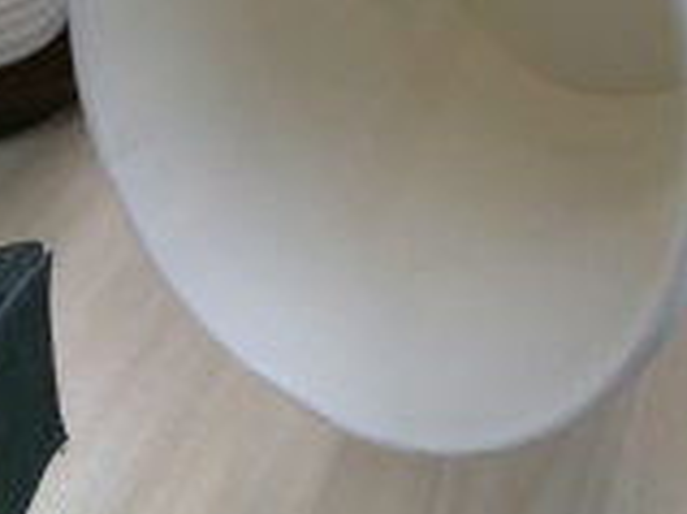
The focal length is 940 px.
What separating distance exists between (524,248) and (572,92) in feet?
0.119

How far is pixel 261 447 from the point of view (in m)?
0.183

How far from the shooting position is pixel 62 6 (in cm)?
22.7

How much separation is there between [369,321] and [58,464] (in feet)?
0.265

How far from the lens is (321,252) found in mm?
124

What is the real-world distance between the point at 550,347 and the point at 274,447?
0.090 metres

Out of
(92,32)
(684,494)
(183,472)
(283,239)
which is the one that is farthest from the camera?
(684,494)

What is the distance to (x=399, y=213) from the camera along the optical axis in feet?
0.433

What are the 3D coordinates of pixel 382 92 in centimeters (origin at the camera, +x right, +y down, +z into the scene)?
(0.6, -2.4, 13.8)

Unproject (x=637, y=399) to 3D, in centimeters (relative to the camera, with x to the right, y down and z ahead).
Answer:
(6.6, 3.2, 21.6)

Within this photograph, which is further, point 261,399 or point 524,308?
point 261,399

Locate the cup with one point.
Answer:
(395, 84)

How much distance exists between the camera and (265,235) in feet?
0.397

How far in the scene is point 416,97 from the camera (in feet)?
0.467

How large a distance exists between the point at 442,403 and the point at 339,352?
0.051 ft

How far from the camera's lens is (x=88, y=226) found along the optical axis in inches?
8.18

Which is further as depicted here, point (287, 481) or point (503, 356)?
point (287, 481)

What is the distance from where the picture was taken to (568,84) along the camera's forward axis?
0.151 meters
